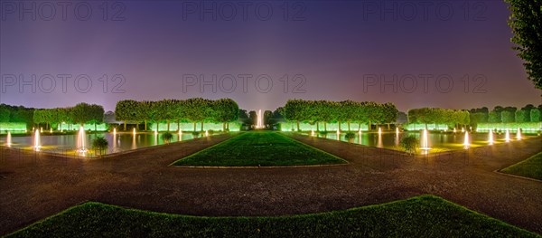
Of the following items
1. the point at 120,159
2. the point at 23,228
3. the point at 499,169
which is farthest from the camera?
the point at 120,159

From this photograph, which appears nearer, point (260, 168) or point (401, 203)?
point (401, 203)

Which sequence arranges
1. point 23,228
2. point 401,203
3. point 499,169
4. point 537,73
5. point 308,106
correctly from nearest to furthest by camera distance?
point 23,228
point 401,203
point 537,73
point 499,169
point 308,106

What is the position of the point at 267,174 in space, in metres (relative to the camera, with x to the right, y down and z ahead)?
(-0.12, 2.08, 10.72)

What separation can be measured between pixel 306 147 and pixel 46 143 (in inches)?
980

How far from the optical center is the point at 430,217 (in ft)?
19.3

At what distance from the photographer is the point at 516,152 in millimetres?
18391

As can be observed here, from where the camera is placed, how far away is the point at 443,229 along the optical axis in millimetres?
5281

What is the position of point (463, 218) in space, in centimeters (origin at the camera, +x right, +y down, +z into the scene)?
(398, 205, 585)

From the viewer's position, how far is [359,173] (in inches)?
430

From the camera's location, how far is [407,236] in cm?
496

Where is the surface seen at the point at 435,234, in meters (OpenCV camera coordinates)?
(2.94, 2.06, 5.06)

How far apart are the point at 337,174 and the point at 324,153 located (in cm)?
593

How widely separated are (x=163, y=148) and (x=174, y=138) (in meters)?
18.9

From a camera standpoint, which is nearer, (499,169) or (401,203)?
(401,203)

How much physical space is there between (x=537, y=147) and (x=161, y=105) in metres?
66.8

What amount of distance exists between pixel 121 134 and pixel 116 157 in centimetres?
4424

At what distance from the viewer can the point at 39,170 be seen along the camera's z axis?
11227mm

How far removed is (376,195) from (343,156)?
8.06 meters

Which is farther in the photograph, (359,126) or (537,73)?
(359,126)

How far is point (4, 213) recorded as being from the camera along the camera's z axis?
21.0 ft

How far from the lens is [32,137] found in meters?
40.4

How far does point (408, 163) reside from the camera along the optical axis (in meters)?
13.3
